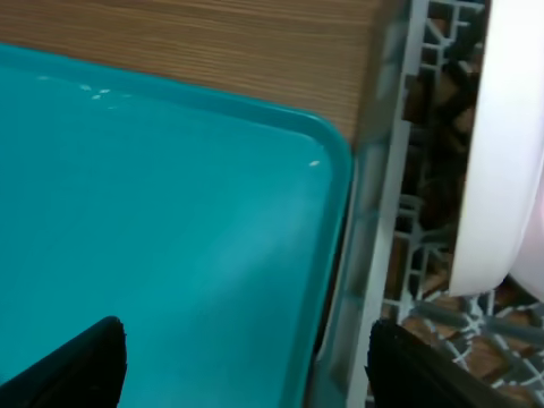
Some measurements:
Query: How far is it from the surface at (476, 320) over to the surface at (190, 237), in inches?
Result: 8.9in.
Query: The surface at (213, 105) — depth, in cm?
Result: 31.5cm.
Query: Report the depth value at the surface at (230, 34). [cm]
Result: 33.3cm.
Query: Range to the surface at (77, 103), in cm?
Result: 32.0cm.
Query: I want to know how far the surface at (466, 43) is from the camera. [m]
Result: 0.306m.
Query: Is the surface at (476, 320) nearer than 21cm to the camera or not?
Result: No.
